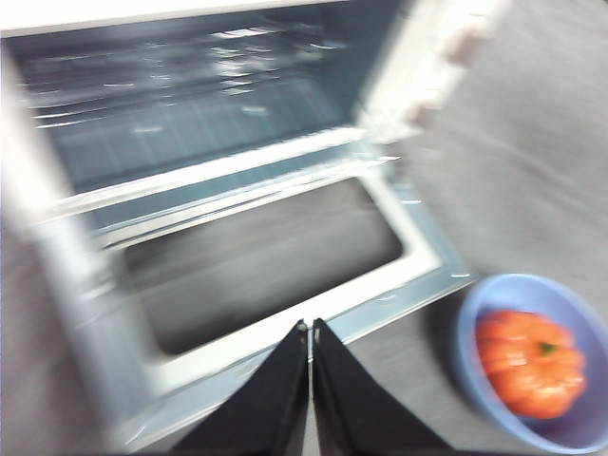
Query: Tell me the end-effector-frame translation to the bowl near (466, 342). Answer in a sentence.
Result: Move 11.9 centimeters to the right, 12.8 centimeters down and 17.7 centimeters forward.
